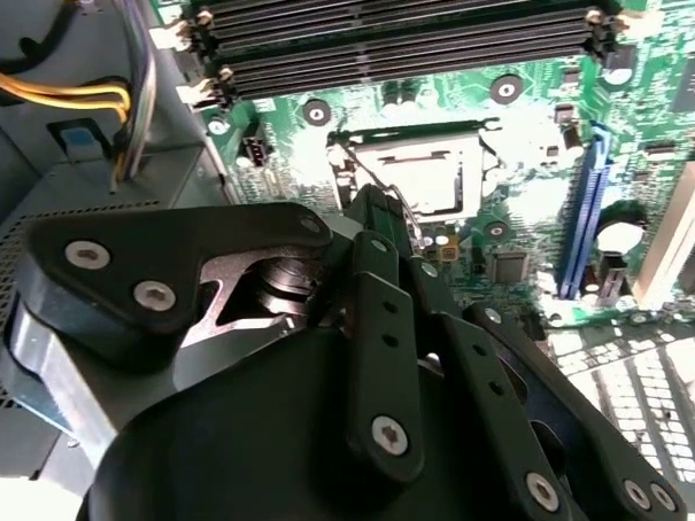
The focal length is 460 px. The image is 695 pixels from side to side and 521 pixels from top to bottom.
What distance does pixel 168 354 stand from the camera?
7.5cm

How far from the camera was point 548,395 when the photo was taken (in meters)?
0.103

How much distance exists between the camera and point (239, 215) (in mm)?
106

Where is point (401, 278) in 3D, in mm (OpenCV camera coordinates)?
(15, 5, 129)

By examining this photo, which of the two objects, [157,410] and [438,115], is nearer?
[157,410]

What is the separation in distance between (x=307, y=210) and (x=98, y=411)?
7.1cm

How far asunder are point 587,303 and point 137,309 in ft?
0.854

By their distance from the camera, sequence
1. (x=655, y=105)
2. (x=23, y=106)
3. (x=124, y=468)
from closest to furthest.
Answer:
(x=124, y=468) < (x=655, y=105) < (x=23, y=106)

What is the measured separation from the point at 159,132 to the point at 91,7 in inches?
3.21

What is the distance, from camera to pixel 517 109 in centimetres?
18.1

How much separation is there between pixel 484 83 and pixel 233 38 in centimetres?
9.5

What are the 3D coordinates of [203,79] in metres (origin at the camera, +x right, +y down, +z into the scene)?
(-0.052, -0.066, 0.164)

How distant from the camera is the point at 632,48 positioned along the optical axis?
0.138 metres

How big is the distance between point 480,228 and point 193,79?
0.148 meters

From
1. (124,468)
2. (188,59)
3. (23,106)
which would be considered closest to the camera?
(124,468)

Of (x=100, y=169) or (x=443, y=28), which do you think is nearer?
(x=443, y=28)

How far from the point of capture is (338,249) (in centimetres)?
12.3

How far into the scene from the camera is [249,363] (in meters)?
0.077

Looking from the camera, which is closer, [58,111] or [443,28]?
[443,28]

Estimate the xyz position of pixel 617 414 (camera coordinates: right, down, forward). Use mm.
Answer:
(147, 84, 246)

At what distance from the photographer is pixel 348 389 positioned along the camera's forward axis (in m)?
0.072

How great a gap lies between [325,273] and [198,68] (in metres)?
0.091

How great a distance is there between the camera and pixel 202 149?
0.697 feet
